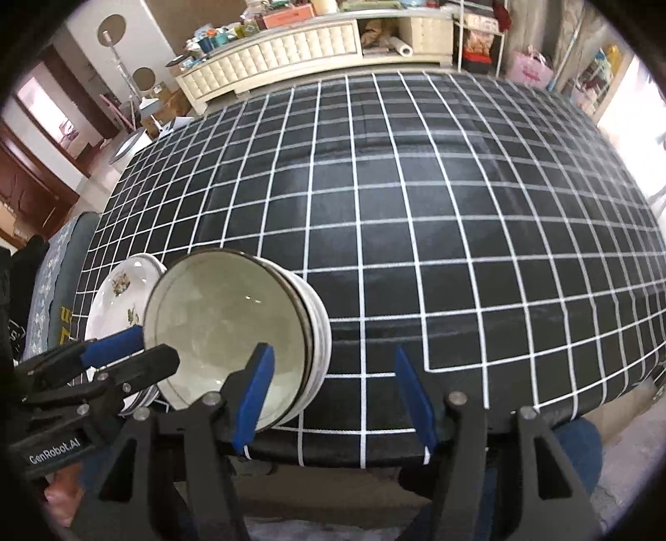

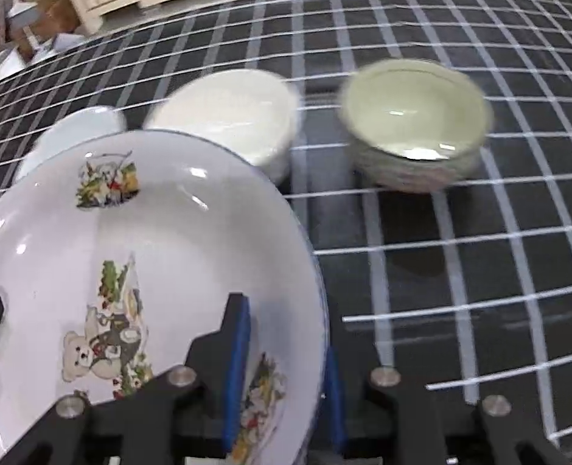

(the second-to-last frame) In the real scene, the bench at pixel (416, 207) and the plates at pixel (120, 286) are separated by 34.9 centimetres, point to point.
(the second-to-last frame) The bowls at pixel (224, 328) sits 14.2 centimetres from the camera.
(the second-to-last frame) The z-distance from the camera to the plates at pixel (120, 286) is 23.1 centimetres.
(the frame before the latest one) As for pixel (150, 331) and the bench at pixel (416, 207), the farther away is the bench at pixel (416, 207).
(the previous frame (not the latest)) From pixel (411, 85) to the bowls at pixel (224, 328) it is 44.1 centimetres.
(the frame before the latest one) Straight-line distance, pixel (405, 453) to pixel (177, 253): 31.5 centimetres.
